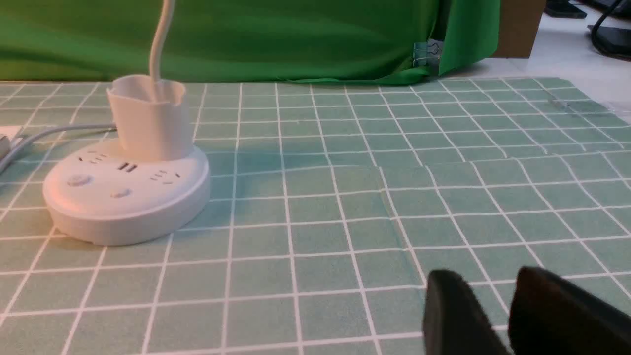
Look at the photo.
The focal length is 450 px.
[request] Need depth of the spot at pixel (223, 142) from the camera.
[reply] That's 48.6 centimetres.
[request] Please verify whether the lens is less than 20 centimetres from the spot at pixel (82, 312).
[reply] Nope
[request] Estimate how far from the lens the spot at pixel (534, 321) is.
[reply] I'd estimate 11.2 centimetres.
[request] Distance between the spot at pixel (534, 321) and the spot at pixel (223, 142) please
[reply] Best guess: 41.2 centimetres.
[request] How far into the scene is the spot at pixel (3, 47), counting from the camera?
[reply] Maybe 58.6 centimetres.
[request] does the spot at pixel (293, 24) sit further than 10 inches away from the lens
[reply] Yep
